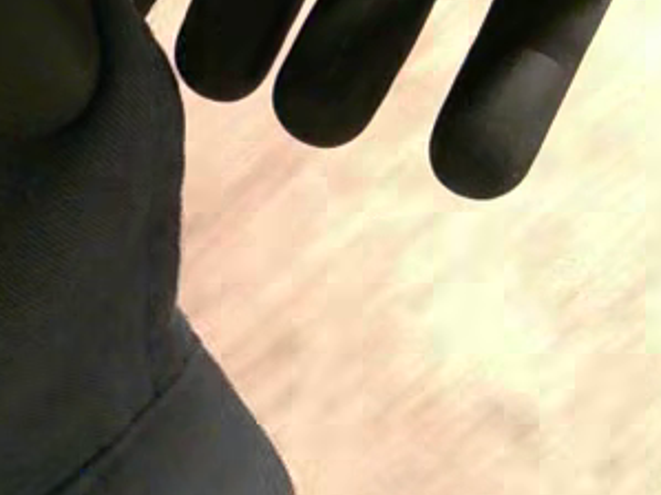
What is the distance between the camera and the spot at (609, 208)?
Approximately 71.7 cm.
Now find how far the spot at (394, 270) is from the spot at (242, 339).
It comes to 13.6 cm.
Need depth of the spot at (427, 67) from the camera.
I'd say 75.3 cm.
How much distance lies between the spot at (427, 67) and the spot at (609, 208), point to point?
About 18.5 cm apart.
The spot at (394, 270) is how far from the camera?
The spot at (394, 270) sits about 72.4 cm away.
